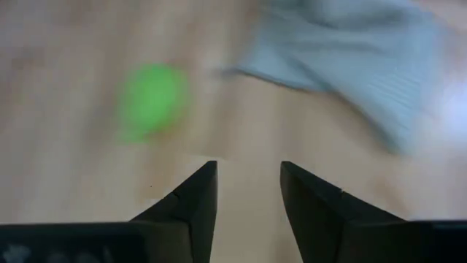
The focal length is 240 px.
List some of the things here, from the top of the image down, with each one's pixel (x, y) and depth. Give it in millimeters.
- light blue cloth: [383, 57], 251 mm
- green ball: [153, 98], 211 mm

